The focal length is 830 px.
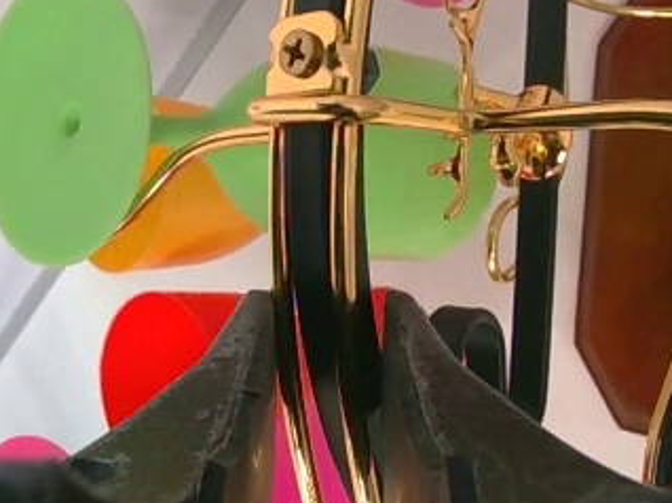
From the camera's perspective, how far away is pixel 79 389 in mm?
705

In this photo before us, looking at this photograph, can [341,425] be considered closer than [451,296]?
Yes

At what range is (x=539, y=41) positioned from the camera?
0.203 metres

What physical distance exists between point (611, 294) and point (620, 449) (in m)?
0.076

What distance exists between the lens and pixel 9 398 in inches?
30.88

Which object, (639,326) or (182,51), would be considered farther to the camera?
(182,51)

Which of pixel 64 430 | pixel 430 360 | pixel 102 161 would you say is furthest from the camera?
pixel 64 430

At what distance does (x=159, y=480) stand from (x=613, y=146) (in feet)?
1.170

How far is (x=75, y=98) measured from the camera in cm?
21.4

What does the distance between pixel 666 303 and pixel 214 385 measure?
0.321 metres

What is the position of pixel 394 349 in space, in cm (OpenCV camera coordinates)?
(0.8, 1.4, 11.6)

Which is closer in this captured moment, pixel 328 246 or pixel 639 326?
pixel 328 246

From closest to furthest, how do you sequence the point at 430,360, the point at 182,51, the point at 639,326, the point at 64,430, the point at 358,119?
the point at 430,360
the point at 358,119
the point at 639,326
the point at 182,51
the point at 64,430

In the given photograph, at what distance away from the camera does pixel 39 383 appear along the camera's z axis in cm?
74.7

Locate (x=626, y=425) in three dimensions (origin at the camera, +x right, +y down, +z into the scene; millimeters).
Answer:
(137, 82, 390)

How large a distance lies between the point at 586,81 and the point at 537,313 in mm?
241

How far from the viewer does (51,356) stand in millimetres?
733

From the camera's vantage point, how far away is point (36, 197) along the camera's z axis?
0.225 m

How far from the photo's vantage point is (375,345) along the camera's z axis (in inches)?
5.70

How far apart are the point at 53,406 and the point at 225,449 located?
700 millimetres

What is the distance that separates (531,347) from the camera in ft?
0.652

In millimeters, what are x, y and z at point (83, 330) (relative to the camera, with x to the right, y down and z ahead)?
(-213, 66, 700)

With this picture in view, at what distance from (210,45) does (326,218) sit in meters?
0.491
